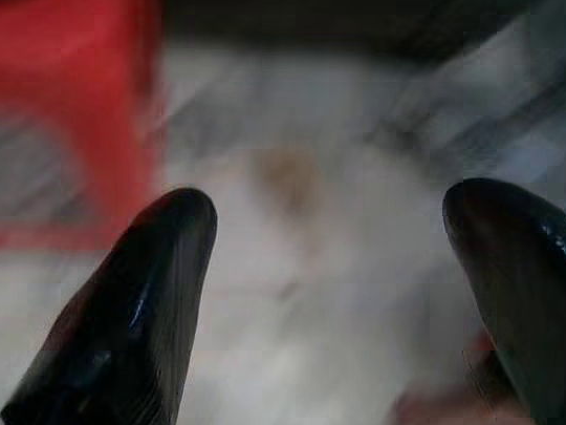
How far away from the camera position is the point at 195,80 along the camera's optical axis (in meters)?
0.786

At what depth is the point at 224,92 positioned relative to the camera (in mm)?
796

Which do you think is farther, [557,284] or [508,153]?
[508,153]

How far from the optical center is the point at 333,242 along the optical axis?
77.1cm

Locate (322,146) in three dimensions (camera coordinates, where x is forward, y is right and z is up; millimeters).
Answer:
(815, 76, 128)

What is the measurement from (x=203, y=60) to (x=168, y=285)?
0.808 metres

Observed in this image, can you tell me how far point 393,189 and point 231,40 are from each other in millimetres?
436

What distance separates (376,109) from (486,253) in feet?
2.732

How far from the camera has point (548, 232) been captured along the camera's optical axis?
71mm

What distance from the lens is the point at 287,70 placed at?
2.777 ft

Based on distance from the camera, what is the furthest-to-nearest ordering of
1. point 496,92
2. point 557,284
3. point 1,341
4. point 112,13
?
point 496,92 → point 1,341 → point 112,13 → point 557,284

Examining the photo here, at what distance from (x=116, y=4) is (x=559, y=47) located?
79.3 centimetres

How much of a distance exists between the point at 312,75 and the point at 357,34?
118 mm

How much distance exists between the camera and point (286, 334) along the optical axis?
678 millimetres

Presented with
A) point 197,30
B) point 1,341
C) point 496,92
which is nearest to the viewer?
point 1,341

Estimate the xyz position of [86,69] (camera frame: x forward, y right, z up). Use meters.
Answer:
(0.266, -0.128, 0.093)

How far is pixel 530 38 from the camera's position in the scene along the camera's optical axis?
0.772 meters

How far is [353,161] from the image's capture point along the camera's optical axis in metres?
0.823

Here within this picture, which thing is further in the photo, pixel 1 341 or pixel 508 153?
pixel 508 153

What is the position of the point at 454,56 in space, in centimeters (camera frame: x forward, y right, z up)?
(90.7, 36.7, 33.6)

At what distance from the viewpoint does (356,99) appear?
2.851 ft

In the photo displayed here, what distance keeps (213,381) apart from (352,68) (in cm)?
66.4

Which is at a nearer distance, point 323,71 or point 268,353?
point 268,353
